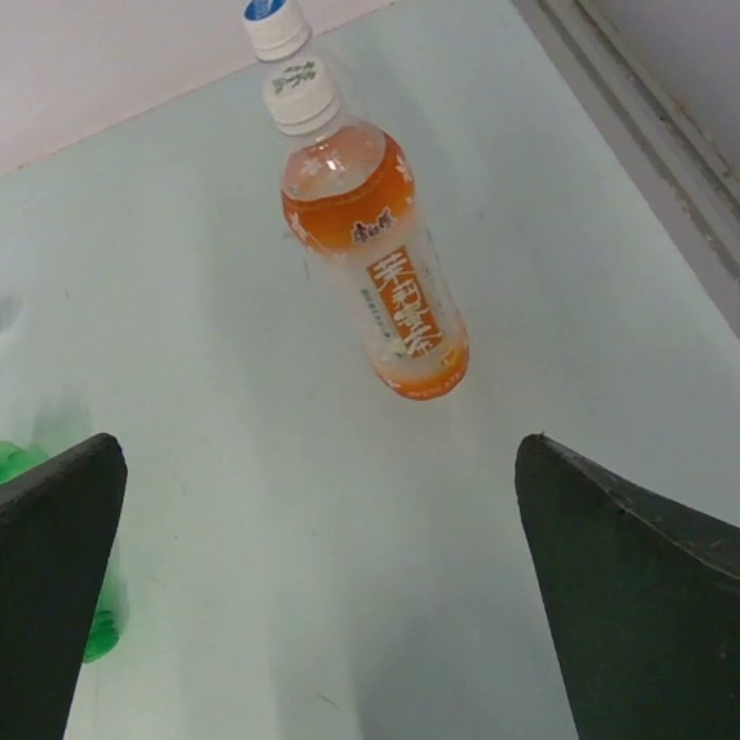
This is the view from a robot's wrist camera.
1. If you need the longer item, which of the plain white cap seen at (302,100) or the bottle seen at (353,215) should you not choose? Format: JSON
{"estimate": "the plain white cap"}
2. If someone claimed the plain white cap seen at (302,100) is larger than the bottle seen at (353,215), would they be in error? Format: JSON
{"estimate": "yes"}
